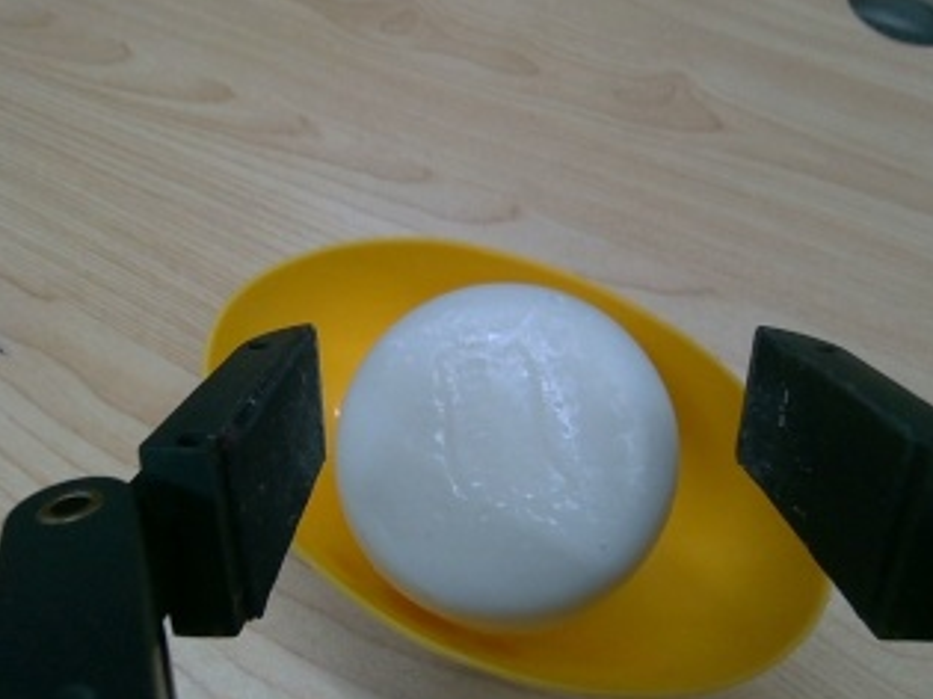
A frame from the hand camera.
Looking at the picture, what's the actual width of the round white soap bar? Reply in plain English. The estimated width of the round white soap bar is 2.4 in.
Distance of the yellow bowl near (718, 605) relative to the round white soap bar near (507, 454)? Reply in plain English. Between the round white soap bar near (507, 454) and the yellow bowl near (718, 605), the distance is 2.0 in.
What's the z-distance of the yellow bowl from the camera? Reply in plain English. The range from the camera to the yellow bowl is 4.7 in.
